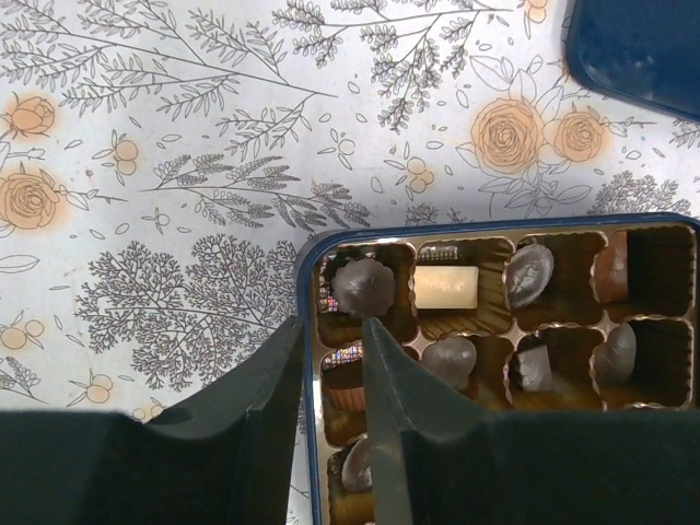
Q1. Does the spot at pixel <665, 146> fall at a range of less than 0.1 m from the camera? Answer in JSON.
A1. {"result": false}

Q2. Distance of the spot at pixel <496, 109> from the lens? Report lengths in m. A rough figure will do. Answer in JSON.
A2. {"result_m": 0.24}

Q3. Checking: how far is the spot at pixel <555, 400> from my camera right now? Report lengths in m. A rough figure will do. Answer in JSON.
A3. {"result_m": 0.23}

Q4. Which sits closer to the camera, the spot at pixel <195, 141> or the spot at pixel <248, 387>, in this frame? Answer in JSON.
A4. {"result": "spot at pixel <248, 387>"}

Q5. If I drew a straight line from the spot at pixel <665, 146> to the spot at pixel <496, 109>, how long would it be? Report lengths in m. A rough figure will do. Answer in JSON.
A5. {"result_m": 0.10}

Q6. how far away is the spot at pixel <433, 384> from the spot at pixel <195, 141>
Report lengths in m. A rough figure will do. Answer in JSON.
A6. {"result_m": 0.18}

